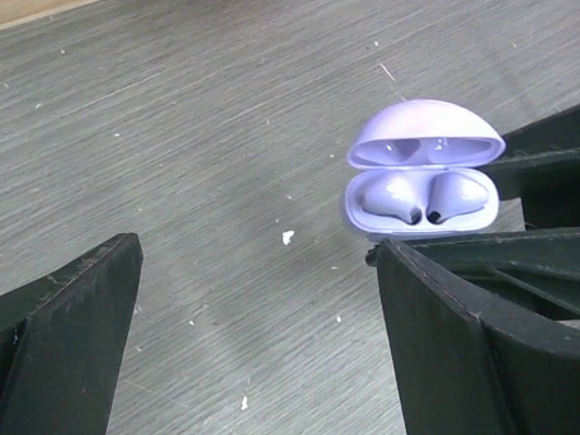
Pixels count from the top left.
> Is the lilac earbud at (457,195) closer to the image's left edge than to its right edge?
No.
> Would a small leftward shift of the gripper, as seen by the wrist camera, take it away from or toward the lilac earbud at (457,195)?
Away from.
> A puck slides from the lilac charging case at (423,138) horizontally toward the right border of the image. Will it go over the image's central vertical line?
No.
